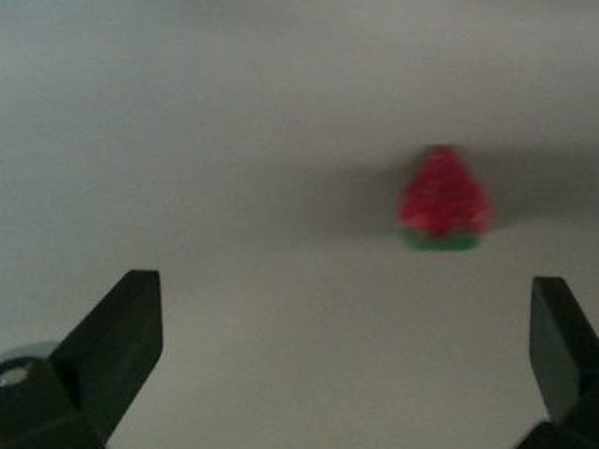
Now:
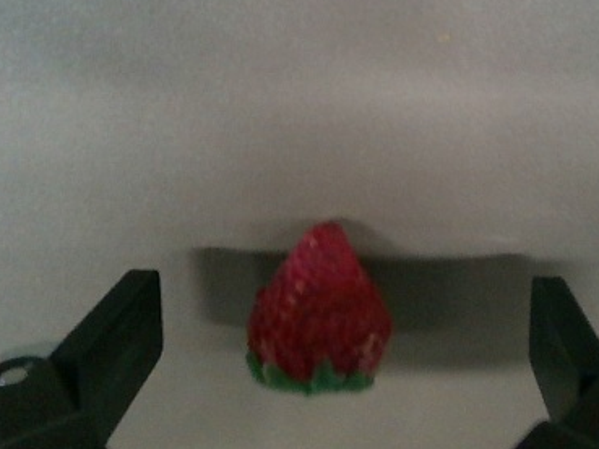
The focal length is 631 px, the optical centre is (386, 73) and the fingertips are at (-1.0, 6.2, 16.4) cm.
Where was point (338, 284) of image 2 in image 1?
[454, 184]
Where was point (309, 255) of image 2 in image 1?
[432, 167]
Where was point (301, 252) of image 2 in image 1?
[425, 165]
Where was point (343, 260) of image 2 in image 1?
[457, 168]
